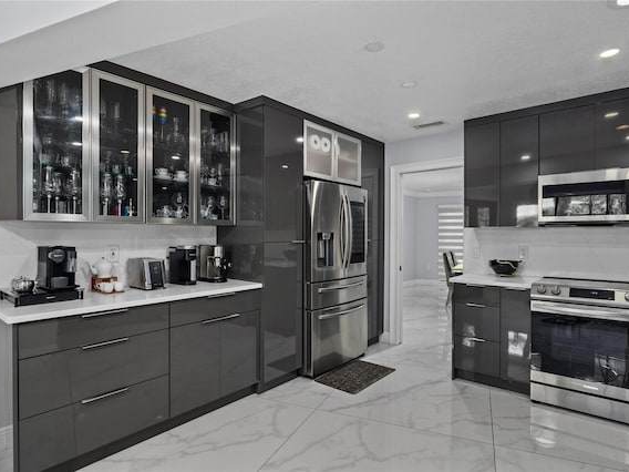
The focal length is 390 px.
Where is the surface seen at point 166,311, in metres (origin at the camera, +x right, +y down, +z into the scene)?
(-0.96, 0.49, 2.53)

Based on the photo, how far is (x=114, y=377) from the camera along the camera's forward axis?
2.29 metres

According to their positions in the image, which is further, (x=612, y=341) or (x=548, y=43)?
(x=612, y=341)

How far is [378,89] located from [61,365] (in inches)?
107

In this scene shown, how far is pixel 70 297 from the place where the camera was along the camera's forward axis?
234cm

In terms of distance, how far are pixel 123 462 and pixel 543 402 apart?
294 cm

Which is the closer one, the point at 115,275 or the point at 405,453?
the point at 405,453

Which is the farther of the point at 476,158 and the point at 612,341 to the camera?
the point at 476,158

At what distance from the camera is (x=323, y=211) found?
3.61 meters

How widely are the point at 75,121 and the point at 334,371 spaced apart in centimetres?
289

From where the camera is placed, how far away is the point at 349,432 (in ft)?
8.44

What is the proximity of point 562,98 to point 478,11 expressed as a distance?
1.71 metres

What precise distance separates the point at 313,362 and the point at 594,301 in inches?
89.1

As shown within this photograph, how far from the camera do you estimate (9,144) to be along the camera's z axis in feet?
7.37

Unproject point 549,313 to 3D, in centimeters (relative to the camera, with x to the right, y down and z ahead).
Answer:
(180, 59, 291)

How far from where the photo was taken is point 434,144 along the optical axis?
4.25m

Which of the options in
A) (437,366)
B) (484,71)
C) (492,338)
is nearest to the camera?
(484,71)

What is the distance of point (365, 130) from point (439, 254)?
630 centimetres

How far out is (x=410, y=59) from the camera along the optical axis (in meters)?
2.44

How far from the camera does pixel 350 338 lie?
394 cm

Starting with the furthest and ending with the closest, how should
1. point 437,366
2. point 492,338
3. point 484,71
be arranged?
point 437,366 > point 492,338 > point 484,71

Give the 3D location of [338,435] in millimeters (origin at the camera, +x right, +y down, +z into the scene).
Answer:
(157, 1308, 2528)

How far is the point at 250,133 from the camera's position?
3273mm
